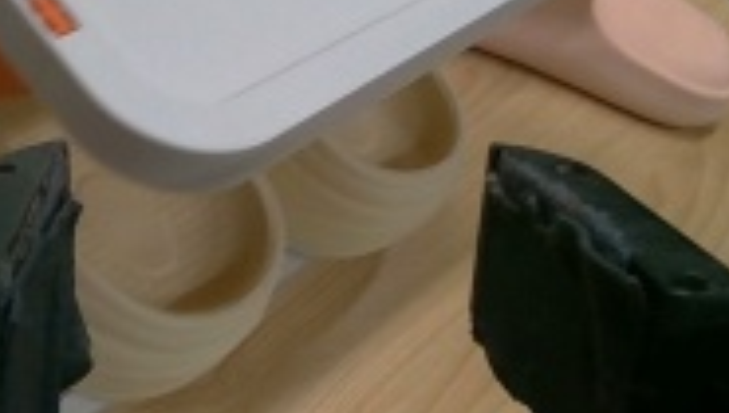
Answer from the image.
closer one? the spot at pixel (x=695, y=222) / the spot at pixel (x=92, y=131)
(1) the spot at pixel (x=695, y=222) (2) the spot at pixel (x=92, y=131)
(2)
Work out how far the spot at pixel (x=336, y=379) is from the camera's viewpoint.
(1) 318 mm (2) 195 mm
(1)
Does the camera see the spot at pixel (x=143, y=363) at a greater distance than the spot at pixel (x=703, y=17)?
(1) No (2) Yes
(1)
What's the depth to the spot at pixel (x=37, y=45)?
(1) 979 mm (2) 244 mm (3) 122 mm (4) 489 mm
(3)
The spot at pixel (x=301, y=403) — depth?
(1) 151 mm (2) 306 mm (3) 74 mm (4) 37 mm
(2)
